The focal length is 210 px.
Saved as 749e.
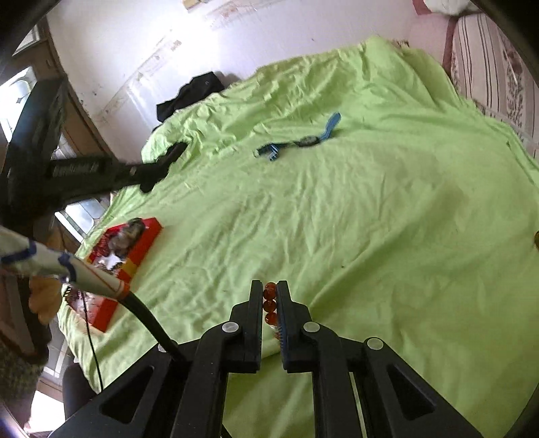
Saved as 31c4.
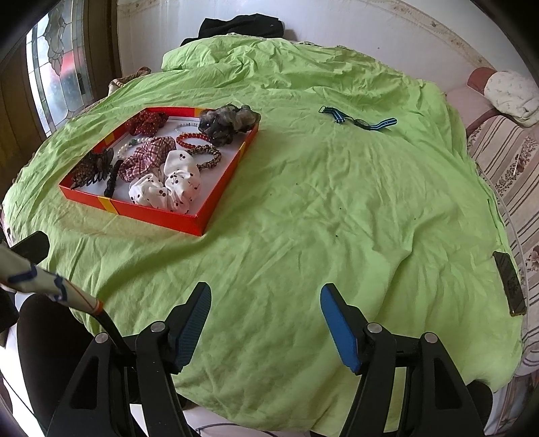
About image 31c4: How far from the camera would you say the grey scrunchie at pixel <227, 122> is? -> In camera coordinates, the grey scrunchie at pixel <227, 122> has a depth of 25.7 cm.
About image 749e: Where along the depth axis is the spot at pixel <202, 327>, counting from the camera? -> The z-distance from the camera to the spot at pixel <202, 327> is 20.2 cm.
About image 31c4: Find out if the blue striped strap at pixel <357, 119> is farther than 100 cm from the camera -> No.
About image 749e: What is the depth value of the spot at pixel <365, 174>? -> Relative to the camera, the spot at pixel <365, 174> sits at a depth of 26.8 cm.
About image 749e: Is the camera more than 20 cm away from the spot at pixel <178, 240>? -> Yes.
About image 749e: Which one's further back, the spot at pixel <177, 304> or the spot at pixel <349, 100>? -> Of the spot at pixel <177, 304> and the spot at pixel <349, 100>, the one farther from the camera is the spot at pixel <349, 100>.
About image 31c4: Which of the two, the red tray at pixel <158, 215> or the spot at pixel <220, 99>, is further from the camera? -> In terms of distance to the camera, between the red tray at pixel <158, 215> and the spot at pixel <220, 99> the larger belongs to the spot at pixel <220, 99>.
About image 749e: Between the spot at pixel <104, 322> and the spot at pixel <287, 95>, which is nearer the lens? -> Checking the spot at pixel <287, 95> against the spot at pixel <104, 322>, the one with less depth is the spot at pixel <104, 322>.
